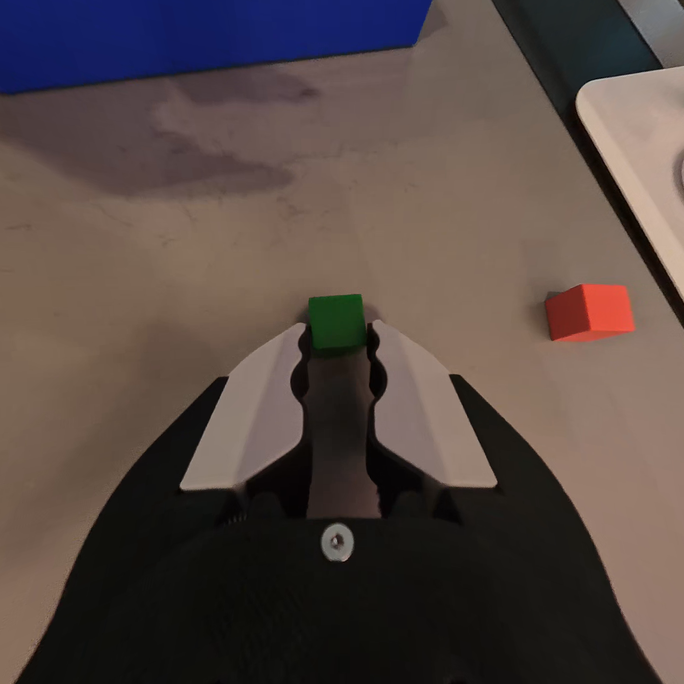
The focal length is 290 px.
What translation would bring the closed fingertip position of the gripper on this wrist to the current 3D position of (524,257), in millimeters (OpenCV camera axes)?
(115, -47, 34)

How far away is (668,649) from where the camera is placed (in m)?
0.14

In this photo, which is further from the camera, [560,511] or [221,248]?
[221,248]

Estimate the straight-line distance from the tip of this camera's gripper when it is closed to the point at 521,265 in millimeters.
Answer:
124

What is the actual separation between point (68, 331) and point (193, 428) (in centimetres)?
11.9

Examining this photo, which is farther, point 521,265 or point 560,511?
point 521,265

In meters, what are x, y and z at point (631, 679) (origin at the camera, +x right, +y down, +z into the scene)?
(0.040, 0.046, 0.039)

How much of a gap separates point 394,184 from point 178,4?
14.3 centimetres

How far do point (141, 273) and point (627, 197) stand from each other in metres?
0.31

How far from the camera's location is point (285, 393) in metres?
0.09

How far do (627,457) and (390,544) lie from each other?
0.606ft

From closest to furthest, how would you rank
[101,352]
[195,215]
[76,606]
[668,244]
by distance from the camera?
[76,606], [101,352], [195,215], [668,244]

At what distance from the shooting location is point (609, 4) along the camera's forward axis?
24.4 centimetres

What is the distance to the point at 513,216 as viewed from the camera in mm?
186

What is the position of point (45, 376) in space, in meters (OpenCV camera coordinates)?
(-0.141, 0.017, 0.137)

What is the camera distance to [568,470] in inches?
6.00

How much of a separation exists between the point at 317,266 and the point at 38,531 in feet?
0.57

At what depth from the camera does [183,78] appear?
7.17 inches

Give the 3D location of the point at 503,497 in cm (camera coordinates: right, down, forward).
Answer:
(3.4, 3.3, 6.1)

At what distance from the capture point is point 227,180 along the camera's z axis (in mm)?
170

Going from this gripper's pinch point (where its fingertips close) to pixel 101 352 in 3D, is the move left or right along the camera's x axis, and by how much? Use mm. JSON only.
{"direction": "left", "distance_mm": 117}

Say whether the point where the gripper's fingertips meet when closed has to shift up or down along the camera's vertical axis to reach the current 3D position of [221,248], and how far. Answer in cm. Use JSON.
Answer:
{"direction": "up", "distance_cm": 4.6}

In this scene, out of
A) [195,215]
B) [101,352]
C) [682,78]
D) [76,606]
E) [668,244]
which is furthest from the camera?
[682,78]

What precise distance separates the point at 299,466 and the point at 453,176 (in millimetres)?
199

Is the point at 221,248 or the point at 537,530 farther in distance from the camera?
the point at 221,248

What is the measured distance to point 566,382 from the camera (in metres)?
0.16

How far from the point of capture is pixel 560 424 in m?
0.16
